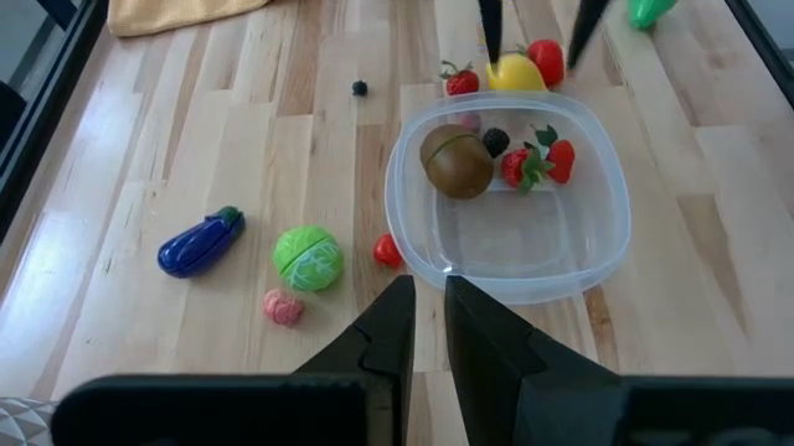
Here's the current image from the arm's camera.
What does the kiwi measure across? 5.3 centimetres
Give an estimate of the distance between the kiwi near (455, 161) and the tub near (410, 217). 6.0 centimetres
At what distance from the camera does the tub appear? 33.8 centimetres
